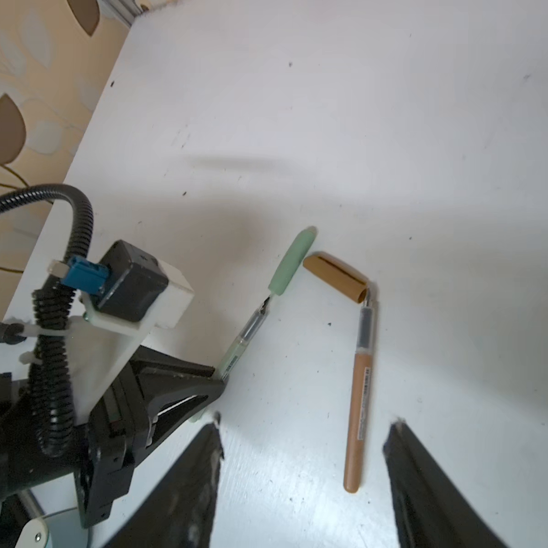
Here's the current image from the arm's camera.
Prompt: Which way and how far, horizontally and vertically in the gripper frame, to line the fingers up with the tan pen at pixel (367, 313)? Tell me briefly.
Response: You'd move 4.8 cm to the right and 4.0 cm down.

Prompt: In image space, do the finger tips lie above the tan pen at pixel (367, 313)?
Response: No.

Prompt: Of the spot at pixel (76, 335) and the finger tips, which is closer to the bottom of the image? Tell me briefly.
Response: The finger tips are nearer the bottom of the image than the spot at pixel (76, 335).

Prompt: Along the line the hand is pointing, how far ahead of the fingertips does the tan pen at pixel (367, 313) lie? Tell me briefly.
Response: The tan pen at pixel (367, 313): 12.1 cm.

